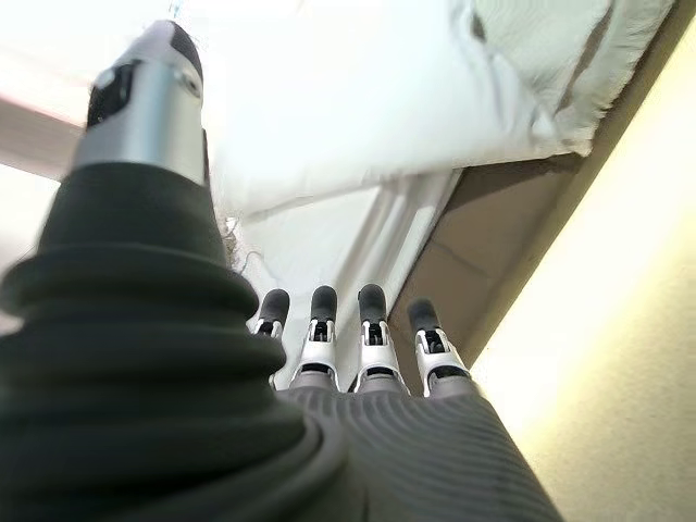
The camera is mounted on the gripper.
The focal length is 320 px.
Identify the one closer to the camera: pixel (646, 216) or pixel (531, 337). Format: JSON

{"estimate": "pixel (646, 216)"}

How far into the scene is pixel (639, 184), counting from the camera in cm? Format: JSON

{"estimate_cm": 56.0}

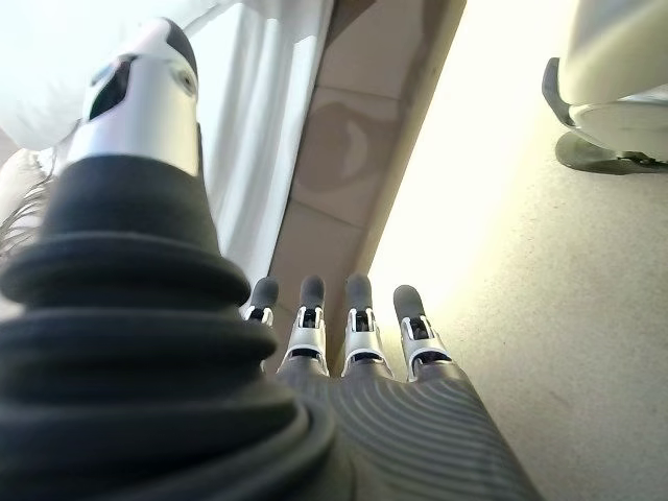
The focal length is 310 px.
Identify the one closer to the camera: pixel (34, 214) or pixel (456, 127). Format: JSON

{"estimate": "pixel (456, 127)"}

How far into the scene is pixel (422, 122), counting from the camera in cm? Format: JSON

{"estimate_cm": 50.9}

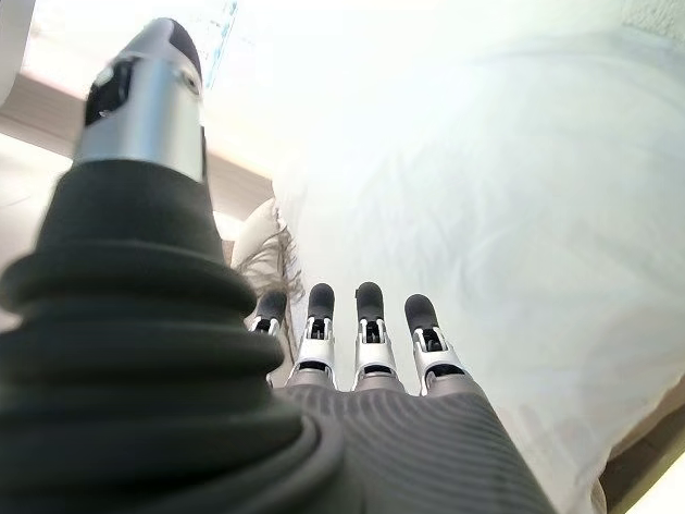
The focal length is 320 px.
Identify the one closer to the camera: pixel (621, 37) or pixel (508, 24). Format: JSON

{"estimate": "pixel (621, 37)"}

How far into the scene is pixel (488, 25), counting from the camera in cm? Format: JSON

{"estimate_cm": 49.8}

